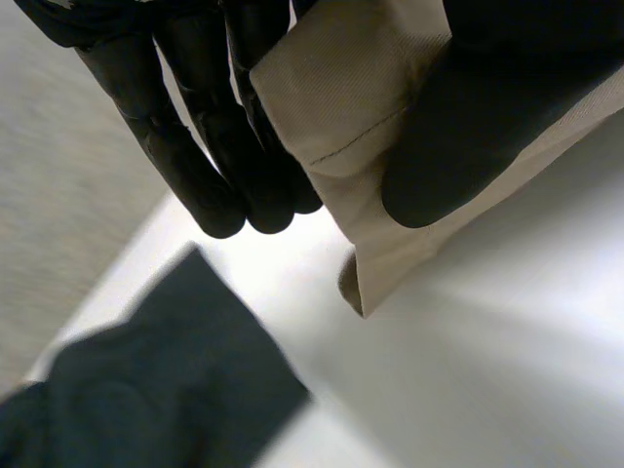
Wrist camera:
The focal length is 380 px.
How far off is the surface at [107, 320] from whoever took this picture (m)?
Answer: 0.430m
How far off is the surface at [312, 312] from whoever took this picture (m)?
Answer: 0.230m
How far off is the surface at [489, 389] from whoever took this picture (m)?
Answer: 0.148m
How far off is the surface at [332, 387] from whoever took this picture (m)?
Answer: 0.190m
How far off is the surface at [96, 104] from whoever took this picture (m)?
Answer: 0.521m
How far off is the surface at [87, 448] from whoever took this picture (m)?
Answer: 0.232m
